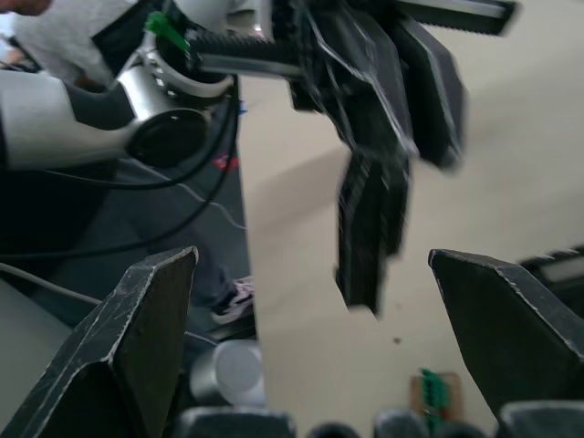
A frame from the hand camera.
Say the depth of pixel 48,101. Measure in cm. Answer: About 25 centimeters.
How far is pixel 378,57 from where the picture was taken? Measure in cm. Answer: About 9 centimeters.
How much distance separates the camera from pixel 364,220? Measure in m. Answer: About 0.10 meters.
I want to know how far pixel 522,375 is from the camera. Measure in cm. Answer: About 7 centimeters.
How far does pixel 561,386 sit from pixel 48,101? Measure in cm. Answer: About 31 centimeters.
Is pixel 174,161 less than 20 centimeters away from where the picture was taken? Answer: No.
